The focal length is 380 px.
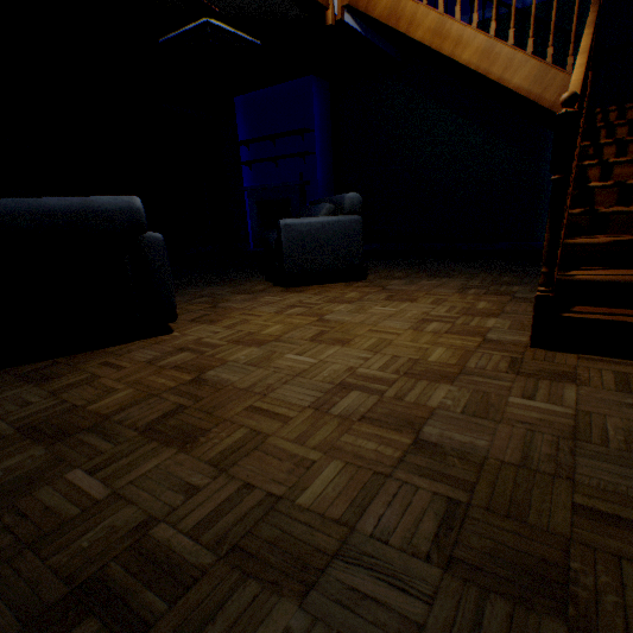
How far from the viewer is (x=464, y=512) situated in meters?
1.06

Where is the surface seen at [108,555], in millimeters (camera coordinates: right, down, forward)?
(-553, 637, 993)

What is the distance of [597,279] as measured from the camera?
2.25 meters

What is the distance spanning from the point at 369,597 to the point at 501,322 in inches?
90.8

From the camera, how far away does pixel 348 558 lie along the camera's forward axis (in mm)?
937

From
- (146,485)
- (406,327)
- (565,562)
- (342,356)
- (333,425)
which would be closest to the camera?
(565,562)

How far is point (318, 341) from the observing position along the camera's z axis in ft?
8.38

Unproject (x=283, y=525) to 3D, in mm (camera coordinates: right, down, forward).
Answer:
(-94, 592, 1053)

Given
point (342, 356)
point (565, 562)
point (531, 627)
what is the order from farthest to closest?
point (342, 356)
point (565, 562)
point (531, 627)

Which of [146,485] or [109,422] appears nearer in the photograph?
[146,485]

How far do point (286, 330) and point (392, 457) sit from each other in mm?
1637

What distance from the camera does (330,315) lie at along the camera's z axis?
3.17 metres

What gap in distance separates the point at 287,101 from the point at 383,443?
7.78 m

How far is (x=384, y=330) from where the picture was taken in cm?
269

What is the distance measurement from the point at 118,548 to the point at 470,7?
7.96m

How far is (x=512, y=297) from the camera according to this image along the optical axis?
3384 millimetres

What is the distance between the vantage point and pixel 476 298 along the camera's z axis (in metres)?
3.42

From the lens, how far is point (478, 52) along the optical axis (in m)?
4.34

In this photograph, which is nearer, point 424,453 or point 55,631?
point 55,631

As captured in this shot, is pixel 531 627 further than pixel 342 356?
No

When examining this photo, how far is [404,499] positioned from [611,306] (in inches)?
78.9

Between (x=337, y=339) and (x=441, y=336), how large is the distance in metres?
0.68

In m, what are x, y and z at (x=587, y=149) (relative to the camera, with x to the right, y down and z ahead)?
(2.48, -1.52, 3.52)
